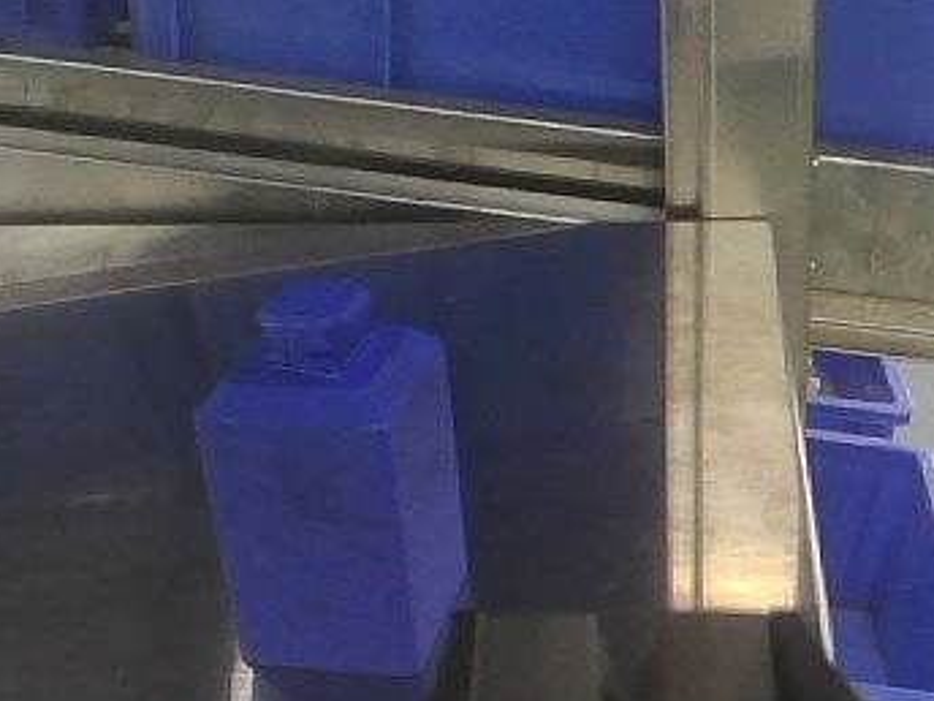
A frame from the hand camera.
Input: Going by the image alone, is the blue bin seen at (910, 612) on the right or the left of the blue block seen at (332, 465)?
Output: right
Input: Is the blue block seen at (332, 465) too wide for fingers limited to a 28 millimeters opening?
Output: yes
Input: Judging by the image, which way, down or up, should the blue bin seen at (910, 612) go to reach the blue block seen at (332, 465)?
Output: up
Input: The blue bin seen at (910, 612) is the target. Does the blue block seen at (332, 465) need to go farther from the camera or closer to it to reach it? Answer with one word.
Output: farther
